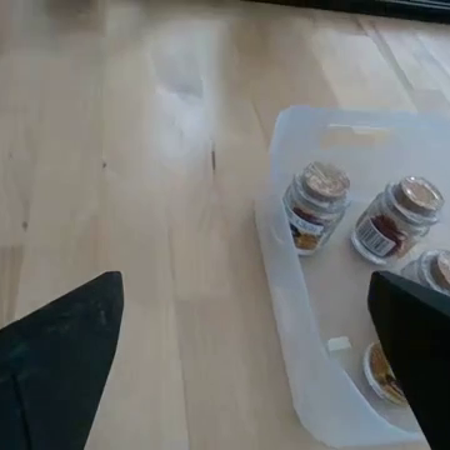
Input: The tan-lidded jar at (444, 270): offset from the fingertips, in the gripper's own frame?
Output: It's 119 mm to the right, 47 mm down and 106 mm forward.
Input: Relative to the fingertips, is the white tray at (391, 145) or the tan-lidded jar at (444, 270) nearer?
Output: It's the tan-lidded jar that's closer.
